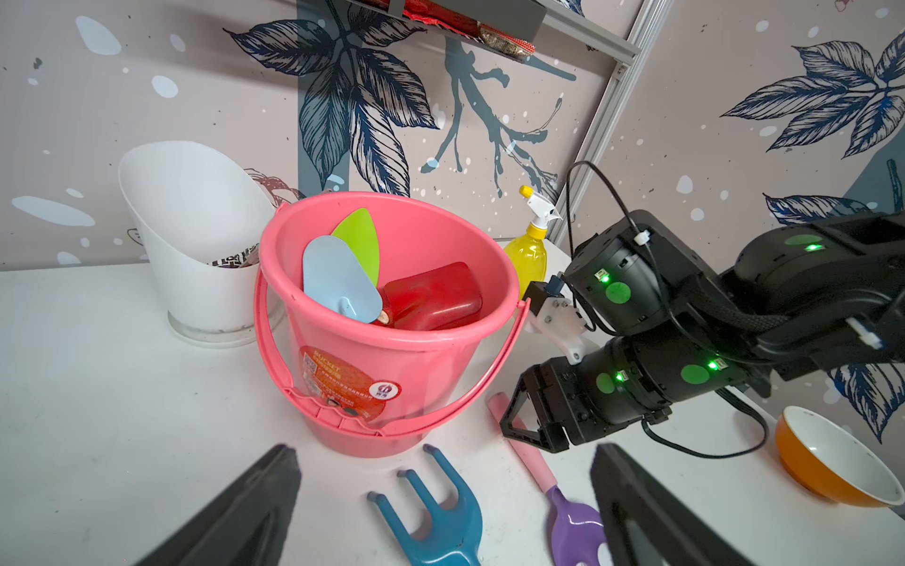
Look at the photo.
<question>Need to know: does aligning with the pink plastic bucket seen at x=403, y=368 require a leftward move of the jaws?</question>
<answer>yes</answer>
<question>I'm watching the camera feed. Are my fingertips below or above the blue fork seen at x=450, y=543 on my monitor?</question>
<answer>The fingertips appear above the blue fork seen at x=450, y=543 in the 2D image.</answer>
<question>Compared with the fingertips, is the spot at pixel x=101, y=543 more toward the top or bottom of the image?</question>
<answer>The spot at pixel x=101, y=543 is nearer the bottom of the image than the fingertips.</answer>
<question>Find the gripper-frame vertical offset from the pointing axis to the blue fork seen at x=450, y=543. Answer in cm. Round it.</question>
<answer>In the gripper's own frame, the vertical correction needed to align with the blue fork seen at x=450, y=543 is 20 cm down.</answer>
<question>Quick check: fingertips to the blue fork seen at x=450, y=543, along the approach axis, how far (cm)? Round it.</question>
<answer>About 7 cm along the axis.</answer>
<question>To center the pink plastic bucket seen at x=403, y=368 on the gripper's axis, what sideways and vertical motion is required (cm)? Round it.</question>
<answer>It's 3 cm to the left and 6 cm down in the gripper's frame.</answer>
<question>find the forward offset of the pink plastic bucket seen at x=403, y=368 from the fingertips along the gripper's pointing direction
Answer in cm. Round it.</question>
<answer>The pink plastic bucket seen at x=403, y=368: 10 cm.</answer>
